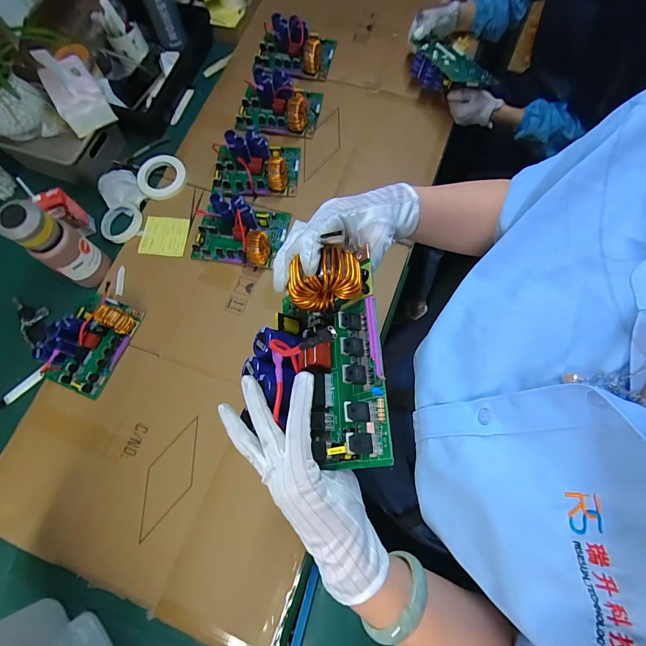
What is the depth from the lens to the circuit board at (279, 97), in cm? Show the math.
Edge pixels: (241, 101), (320, 114)
Physical size across the line of sight ≈ 18.9 cm
Size in pixels = √((320 − 241)² + (114 − 101)²) = 80 px
Focal length ≈ 350 px
Depth = focal length × physical size ÷ size in pixels = 350 × 18.9 ÷ 80 = 82.7 cm
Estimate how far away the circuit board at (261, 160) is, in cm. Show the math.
Edge pixels: (216, 162), (300, 162)
Physical size across the line of sight ≈ 18.8 cm
Size in pixels = 300 − 216 = 84 px
Depth = focal length × physical size ÷ size in pixels = 350 × 18.8 ÷ 84 = 78.3 cm
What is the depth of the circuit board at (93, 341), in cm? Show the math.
Edge pixels: (107, 296), (58, 383)
Physical size across the line of sight ≈ 19.9 cm
Size in pixels = √((107 − 58)² + (383 − 296)²) = 100 px
Depth = focal length × physical size ÷ size in pixels = 350 × 19.9 ÷ 100 = 69.6 cm
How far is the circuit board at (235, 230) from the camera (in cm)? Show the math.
Edge pixels: (197, 212), (290, 226)
Physical size across the line of sight ≈ 19.8 cm
Size in pixels = √((290 − 197)² + (226 − 212)²) = 94 px
Depth = focal length × physical size ÷ size in pixels = 350 × 19.8 ÷ 94 = 73.7 cm
